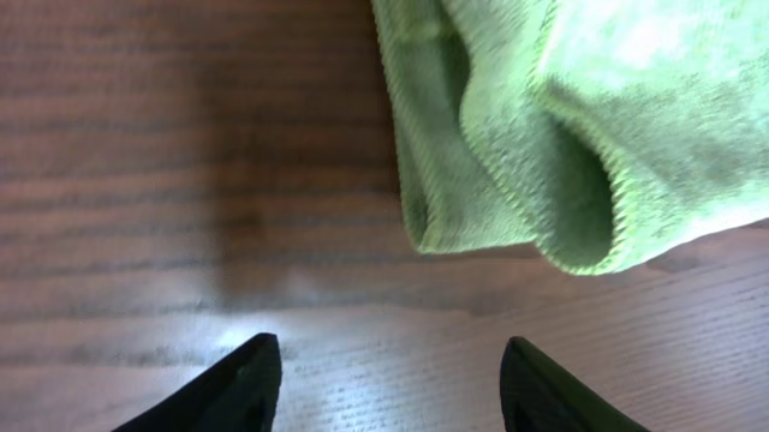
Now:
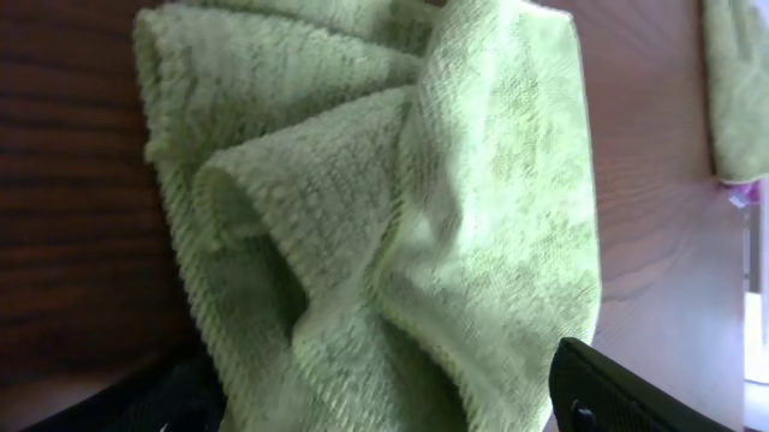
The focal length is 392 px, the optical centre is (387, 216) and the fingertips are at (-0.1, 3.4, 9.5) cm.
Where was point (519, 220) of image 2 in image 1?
[725, 27]
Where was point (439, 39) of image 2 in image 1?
out of view
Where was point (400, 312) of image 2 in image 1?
[562, 113]
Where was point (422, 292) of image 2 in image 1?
[588, 98]
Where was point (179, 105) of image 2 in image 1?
out of view
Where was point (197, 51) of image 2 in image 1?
out of view
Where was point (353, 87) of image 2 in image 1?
out of view
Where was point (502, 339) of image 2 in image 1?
[682, 146]
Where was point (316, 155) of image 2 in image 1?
out of view
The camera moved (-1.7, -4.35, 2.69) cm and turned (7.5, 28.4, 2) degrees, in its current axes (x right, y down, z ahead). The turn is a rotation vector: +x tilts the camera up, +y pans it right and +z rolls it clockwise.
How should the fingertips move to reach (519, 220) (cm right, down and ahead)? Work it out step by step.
Match in image 1: (725, 27)
Lens distortion: small
Without the rotation = (725, 27) rotated by (-7.5, -28.4, -2) degrees = (462, 115)
Disparity in y = 115 - 220 = -105 px
Pixels from centre = 115 - 216 = -101 px
Depth = (focal length · move down - pixels from centre · move ahead) / disparity = (392 · (-4.35) - (-101) · 2.69) / (-105) = (-1705.2 - (-271.69)) / (-105) = -1433.51 / (-105) = 13.7 cm
Right of the camera = (x - centre x) · depth / focal length = (519 - 387) · 13.7 / 392 = 4.6 cm
Down from the camera = (y - centre y) · depth / focal length = (220 - 216) · 13.7 / 392 = 0.1 cm
From the fingertips = (right, down, depth) - fingertips = (4.6, 0.1, 13.7) - (-0.1, 3.4, 9.5) = (4.7, -3.3, 4.2) cm
Between the fingers? no
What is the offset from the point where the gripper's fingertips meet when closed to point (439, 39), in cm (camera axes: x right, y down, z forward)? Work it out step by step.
Match in image 1: out of view, so can't triangulate
Estimated depth ≈ 9.9 cm
Right of the camera = (x - centre x) · depth / focal length = (439 - 387) · 9.9 / 392 = 1.3 cm
Down from the camera = (y - centre y) · depth / focal length = (39 - 216) · 9.9 / 392 = -4.5 cm
From the fingertips = (right, down, depth) - fingertips = (1.3, -4.5, 9.9) - (-0.1, 3.4, 9.5) = (1.4, -7.9, 0.4) cm
Between the fingers? no
